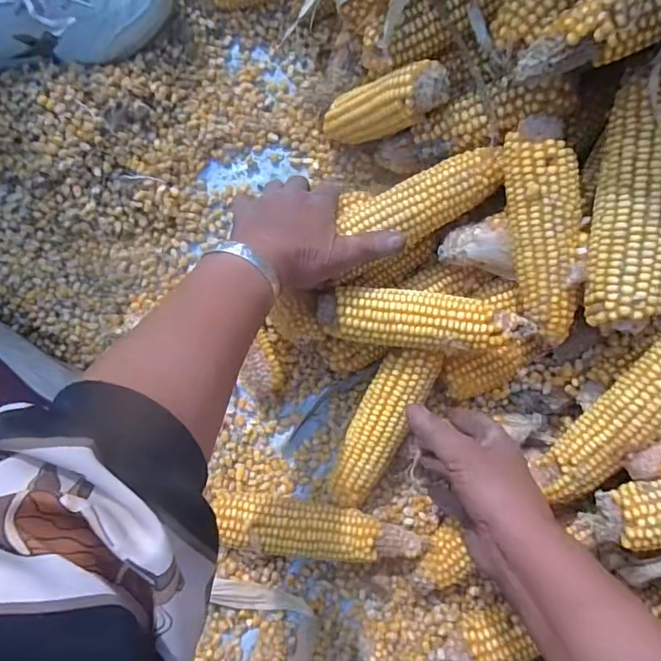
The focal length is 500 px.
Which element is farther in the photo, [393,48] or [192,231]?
[192,231]

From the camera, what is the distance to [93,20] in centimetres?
46.3

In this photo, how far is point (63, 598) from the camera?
6.07 inches

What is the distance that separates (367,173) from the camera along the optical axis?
19.48 inches

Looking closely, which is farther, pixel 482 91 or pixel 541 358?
pixel 541 358

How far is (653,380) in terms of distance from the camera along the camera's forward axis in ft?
1.140

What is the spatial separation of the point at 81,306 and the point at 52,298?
0.026m

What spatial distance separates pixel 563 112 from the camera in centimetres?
37.2

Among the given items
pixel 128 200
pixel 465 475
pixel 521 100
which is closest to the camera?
pixel 465 475

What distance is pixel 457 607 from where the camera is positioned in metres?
0.461

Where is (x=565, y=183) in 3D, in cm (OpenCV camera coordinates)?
(16.8, -10.5, 35.4)

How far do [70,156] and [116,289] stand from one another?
0.131 meters

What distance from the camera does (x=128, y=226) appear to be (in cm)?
50.1

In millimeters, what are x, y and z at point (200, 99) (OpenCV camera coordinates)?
(-135, -239, 514)

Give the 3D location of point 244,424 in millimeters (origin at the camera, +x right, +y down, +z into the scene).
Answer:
(-86, 94, 500)

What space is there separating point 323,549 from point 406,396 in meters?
0.152

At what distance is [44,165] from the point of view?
471 millimetres

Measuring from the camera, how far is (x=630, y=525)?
1.118 feet

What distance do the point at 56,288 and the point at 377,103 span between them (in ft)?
1.136

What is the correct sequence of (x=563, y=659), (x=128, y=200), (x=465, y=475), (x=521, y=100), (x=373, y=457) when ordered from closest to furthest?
(x=563, y=659)
(x=465, y=475)
(x=521, y=100)
(x=373, y=457)
(x=128, y=200)

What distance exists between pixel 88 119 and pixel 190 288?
0.294 metres

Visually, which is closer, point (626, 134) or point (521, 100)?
point (626, 134)

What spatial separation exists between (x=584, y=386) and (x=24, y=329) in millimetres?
515
